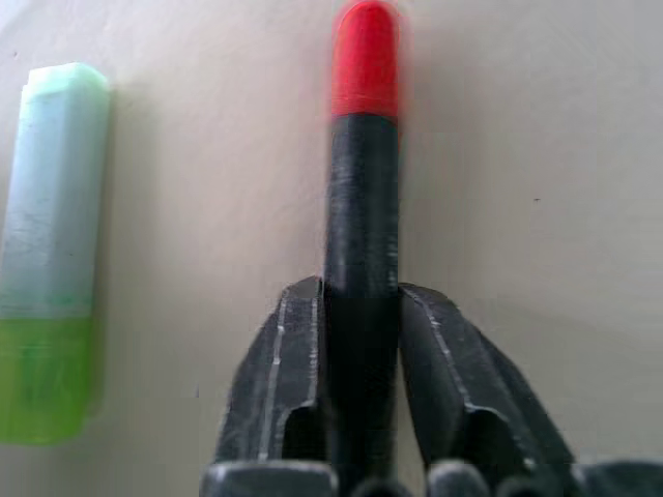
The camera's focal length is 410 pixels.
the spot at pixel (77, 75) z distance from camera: 12.4 cm
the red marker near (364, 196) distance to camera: 9.3 cm
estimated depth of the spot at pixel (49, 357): 10.5 cm
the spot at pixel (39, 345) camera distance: 10.5 cm
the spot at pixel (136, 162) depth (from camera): 13.0 cm
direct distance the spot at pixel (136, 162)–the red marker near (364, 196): 8.0 cm
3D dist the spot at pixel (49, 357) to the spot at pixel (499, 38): 14.8 cm
